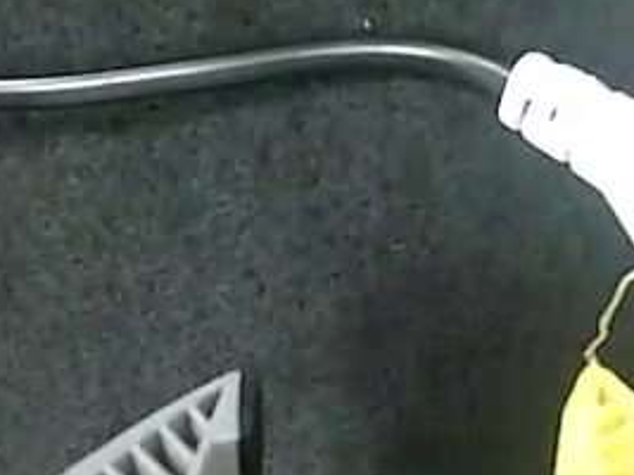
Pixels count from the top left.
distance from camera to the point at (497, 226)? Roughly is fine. 13 centimetres, roughly.
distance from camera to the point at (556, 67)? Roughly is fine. 13 centimetres, roughly.
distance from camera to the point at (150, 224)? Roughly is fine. 15 centimetres, roughly.
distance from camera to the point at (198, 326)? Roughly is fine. 15 centimetres, roughly.
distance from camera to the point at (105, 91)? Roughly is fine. 15 centimetres, roughly.
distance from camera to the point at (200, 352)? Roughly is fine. 15 centimetres, roughly.
